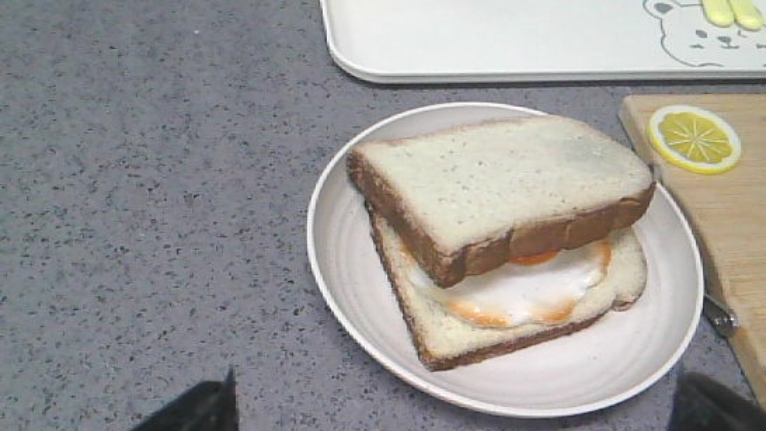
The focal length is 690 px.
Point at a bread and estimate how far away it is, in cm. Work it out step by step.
Location: (474, 197)
Edge pixels: (386, 217), (649, 172)
Span in pixels = √((649 - 386)² + (217 - 172)²) = 267 px
True span ≈ 13.6 cm
Depth = focal length · true span / span in pixels = 690 · 13.6 / 267 = 35.1 cm
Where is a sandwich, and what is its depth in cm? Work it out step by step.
Location: (502, 218)
Edge pixels: (382, 263), (652, 182)
Span in pixels = √((652 - 382)² + (263 - 182)²) = 282 px
True span ≈ 14.0 cm
Depth = focal length · true span / span in pixels = 690 · 14.0 / 282 = 34.3 cm
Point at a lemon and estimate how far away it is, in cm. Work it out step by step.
Location: (690, 136)
Edge pixels: (648, 122), (739, 155)
Span in pixels = √((739 - 648)² + (155 - 122)²) = 97 px
True span ≈ 5.9 cm
Depth = focal length · true span / span in pixels = 690 · 5.9 / 97 = 42.0 cm
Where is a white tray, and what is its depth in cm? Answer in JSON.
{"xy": [435, 18], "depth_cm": 49.3}
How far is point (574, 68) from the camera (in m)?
0.481
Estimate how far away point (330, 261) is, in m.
0.330
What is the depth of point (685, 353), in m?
0.348
